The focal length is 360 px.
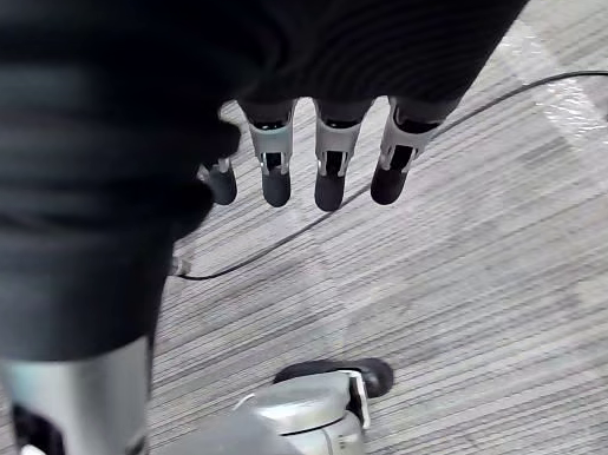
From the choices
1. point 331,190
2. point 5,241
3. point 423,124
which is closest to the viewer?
point 5,241

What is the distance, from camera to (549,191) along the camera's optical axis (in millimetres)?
566

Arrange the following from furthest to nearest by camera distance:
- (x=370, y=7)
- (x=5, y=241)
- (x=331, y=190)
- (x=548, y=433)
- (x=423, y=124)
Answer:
1. (x=548, y=433)
2. (x=331, y=190)
3. (x=423, y=124)
4. (x=370, y=7)
5. (x=5, y=241)

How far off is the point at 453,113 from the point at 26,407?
68.2cm

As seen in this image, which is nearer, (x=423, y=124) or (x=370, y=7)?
(x=370, y=7)

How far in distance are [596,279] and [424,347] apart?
0.240m

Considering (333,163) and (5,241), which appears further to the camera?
(333,163)

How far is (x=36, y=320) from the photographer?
5.0 centimetres

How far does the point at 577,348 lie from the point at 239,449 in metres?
0.526

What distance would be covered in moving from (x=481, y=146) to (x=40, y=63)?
0.654m

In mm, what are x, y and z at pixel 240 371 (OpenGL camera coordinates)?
(-110, -251, -594)

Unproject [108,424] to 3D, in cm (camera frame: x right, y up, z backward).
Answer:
(-3.6, -3.6, -6.0)

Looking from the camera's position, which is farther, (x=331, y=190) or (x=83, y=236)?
(x=331, y=190)

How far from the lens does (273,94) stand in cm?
9.8

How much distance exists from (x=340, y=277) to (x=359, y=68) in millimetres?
523

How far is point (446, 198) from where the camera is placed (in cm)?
59.8

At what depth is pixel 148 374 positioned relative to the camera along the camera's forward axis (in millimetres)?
66

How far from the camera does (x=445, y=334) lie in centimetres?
54.6

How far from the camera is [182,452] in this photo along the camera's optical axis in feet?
0.485

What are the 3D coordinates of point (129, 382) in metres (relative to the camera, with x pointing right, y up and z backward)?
(-0.032, -0.029, -0.061)

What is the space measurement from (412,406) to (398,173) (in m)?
0.477

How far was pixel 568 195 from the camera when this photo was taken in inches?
21.97

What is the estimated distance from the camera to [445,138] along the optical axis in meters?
0.625
